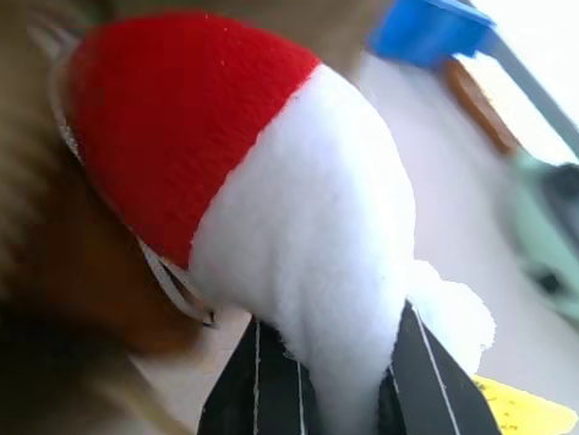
additional distance the spot at [493, 105] beyond the spot at [302, 239]	45.0 cm
the spot at [394, 400] depth from viewpoint	6.0 cm
line length the spot at [388, 219] to the spot at [278, 174]	1.6 cm
lens-to-spot at [388, 219] distance	6.4 cm
camera depth of the spot at [206, 173]	7.0 cm
the spot at [238, 183] depth estimate	6.8 cm
the spot at [278, 174] camera range	6.6 cm
